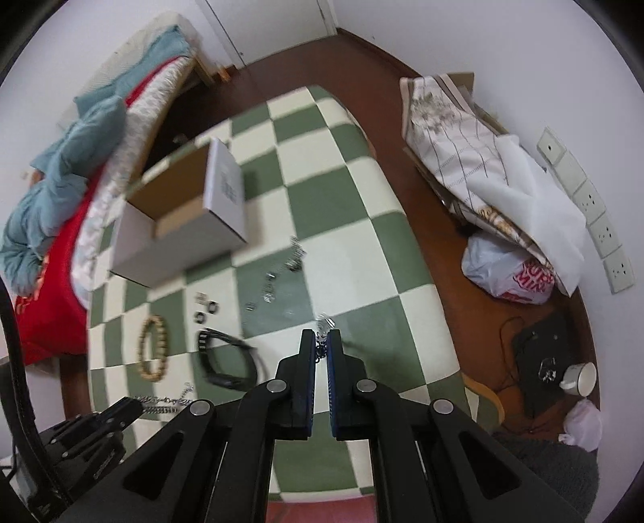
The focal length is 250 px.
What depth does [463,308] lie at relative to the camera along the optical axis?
579 millimetres

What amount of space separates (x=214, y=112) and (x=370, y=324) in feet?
5.714

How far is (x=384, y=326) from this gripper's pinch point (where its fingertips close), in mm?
88

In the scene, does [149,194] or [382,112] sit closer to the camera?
[149,194]

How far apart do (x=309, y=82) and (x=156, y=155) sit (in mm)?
1125

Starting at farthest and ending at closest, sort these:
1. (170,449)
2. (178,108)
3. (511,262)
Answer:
(178,108) → (511,262) → (170,449)

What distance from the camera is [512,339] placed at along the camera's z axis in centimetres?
50.5

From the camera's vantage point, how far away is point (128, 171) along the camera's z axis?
54.9cm

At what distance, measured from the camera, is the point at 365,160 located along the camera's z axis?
262mm

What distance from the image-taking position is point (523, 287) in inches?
16.44

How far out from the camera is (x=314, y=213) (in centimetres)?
25.4

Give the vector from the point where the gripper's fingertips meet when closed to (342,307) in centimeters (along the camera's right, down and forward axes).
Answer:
(1.8, -0.7, 8.5)

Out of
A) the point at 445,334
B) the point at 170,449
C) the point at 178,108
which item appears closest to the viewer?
the point at 170,449

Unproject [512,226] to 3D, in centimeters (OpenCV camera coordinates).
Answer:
(39.3, -9.5, 38.7)

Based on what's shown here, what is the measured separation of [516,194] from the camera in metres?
0.355

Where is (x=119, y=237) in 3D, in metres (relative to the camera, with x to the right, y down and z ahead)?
(-0.272, -0.048, 0.253)

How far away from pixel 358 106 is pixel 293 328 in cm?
111.7

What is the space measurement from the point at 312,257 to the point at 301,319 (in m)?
0.060

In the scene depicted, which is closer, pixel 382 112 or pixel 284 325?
pixel 284 325

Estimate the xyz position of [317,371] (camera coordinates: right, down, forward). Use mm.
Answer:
(-2, 85, 204)

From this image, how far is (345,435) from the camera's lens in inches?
2.46

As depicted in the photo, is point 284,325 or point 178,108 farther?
point 178,108

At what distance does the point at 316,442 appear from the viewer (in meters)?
0.179

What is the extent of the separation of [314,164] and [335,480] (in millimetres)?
336

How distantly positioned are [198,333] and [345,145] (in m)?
0.273

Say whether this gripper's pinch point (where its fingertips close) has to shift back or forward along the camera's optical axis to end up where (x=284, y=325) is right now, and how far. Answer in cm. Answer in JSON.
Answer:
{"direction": "forward", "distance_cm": 9.3}

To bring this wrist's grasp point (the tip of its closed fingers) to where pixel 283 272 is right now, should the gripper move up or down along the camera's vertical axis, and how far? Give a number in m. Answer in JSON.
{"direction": "up", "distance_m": 0.037}
